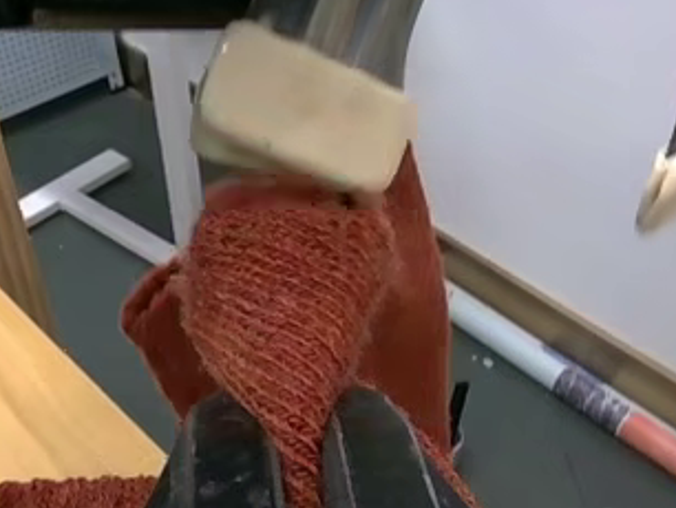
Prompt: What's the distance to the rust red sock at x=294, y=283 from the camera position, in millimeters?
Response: ~87 mm

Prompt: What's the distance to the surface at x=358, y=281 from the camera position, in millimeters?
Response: ~90 mm

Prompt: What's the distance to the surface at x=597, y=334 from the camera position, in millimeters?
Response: ~1173 mm

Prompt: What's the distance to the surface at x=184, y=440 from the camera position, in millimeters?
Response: ~76 mm

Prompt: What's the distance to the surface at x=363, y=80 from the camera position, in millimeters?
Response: ~94 mm

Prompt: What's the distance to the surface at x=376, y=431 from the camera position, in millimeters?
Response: ~78 mm

